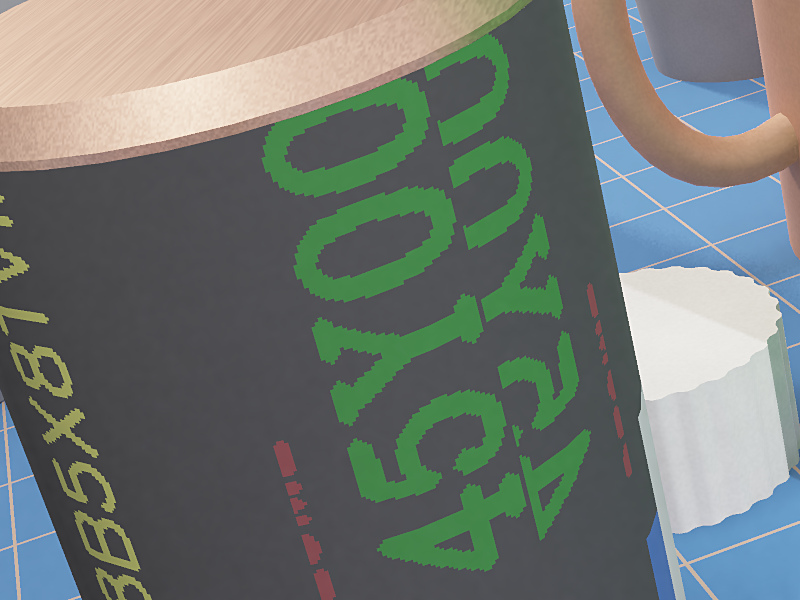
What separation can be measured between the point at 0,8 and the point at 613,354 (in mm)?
213

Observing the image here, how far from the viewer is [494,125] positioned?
6.43 inches

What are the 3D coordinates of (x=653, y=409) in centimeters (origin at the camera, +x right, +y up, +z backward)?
(3.9, -1.7, -25.3)

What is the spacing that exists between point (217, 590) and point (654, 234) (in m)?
0.211

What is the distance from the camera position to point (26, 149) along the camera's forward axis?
157mm

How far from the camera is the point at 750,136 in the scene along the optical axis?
0.321 meters

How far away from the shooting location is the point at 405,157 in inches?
6.20

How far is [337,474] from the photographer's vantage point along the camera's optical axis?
0.546 ft

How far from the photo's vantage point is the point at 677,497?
25.9cm

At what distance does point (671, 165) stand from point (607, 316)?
5.42 inches

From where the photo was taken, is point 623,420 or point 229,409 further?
point 623,420

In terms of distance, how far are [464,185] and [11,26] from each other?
0.063 meters

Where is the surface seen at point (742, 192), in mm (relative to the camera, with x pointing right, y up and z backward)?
(78, 24, -376)

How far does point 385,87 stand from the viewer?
0.507 feet

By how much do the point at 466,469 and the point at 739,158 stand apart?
16.5 cm

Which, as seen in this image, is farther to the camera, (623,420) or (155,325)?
(623,420)

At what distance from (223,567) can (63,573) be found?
13.3 centimetres

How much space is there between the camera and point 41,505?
1.056 feet

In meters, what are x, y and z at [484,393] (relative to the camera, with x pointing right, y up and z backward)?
(0.009, -0.010, -0.169)

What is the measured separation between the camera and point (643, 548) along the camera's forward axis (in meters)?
0.194
